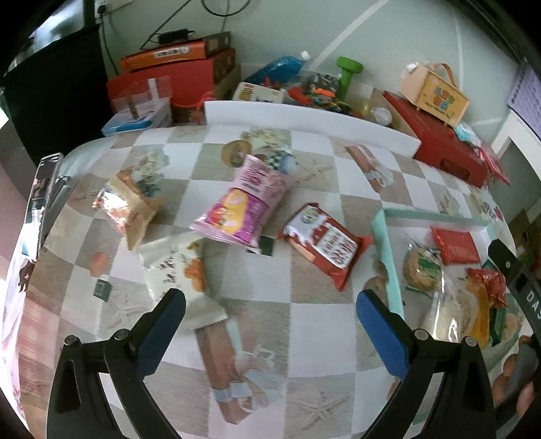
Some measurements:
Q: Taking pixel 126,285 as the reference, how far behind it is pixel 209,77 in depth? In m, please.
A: 0.168 m.
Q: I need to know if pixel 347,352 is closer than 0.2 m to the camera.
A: Yes.
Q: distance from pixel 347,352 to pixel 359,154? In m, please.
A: 0.268 m.
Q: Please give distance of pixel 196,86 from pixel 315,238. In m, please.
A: 0.406 m.
